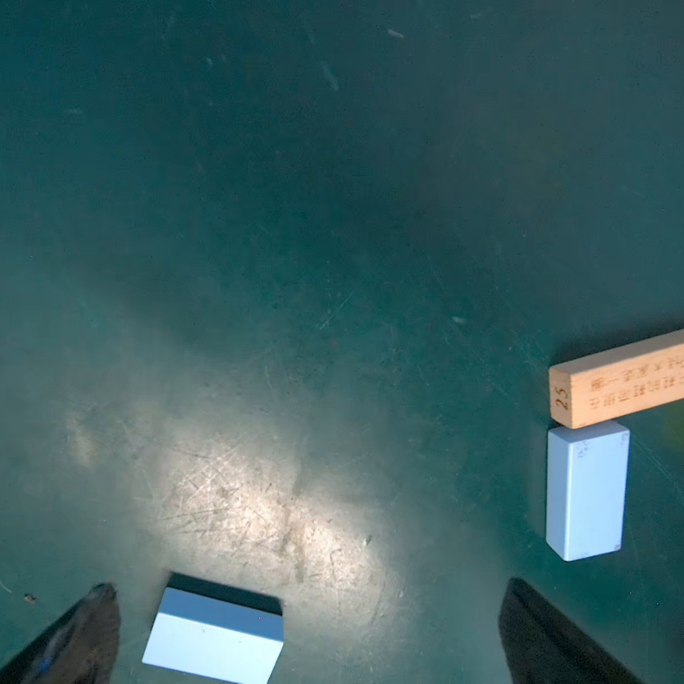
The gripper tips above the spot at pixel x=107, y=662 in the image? yes
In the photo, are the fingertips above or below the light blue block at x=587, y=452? below
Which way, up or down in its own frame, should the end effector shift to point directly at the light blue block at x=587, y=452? down
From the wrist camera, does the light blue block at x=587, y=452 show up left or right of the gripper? right
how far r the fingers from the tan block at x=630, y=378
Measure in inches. 6.2 inches
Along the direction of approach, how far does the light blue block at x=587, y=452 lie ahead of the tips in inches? 2.8 inches
